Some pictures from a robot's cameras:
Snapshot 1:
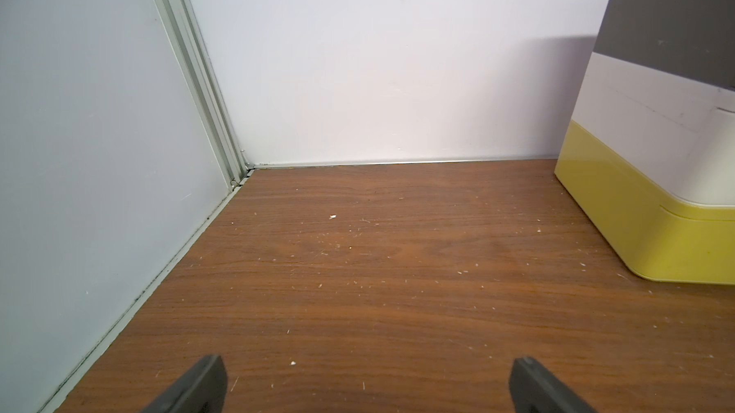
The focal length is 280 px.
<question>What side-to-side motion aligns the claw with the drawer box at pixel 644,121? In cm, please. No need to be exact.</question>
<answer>23 cm right.</answer>
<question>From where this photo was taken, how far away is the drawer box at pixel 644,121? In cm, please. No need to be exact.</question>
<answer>Approx. 24 cm.</answer>
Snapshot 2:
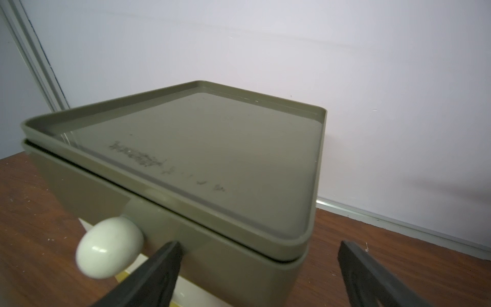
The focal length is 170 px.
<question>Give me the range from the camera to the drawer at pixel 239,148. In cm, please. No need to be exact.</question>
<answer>Approx. 14 cm.</answer>
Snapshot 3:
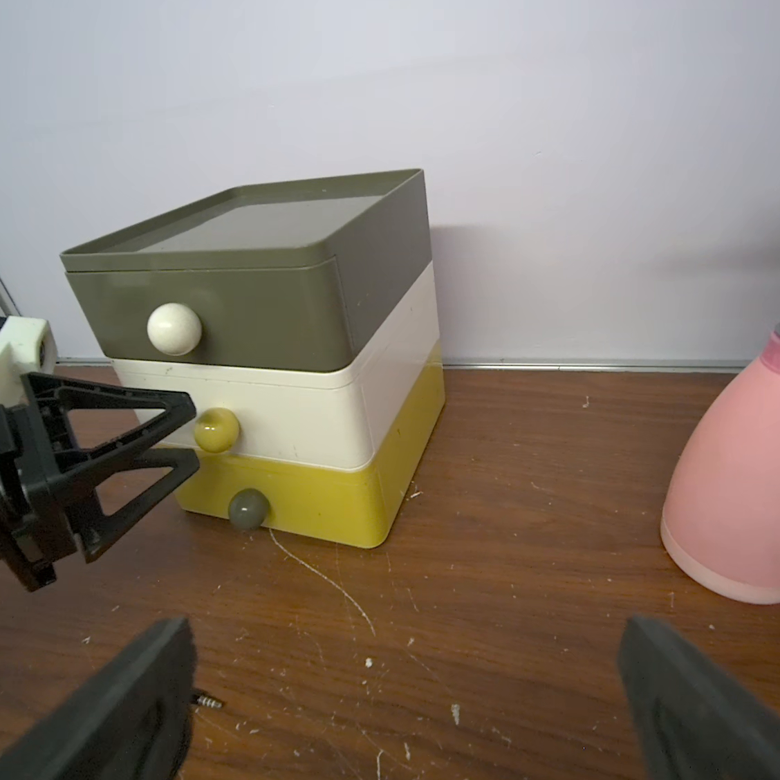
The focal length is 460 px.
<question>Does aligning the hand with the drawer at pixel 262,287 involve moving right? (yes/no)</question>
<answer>No.</answer>
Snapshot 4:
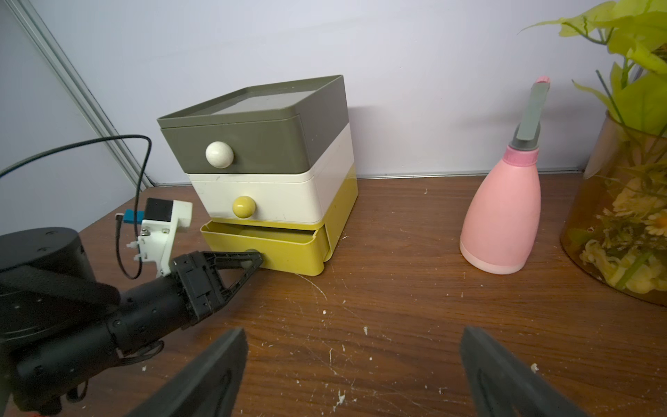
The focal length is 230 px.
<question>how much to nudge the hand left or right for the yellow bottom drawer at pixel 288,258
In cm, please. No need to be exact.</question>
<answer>8 cm left.</answer>
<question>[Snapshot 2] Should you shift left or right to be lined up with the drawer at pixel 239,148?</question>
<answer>Left.</answer>
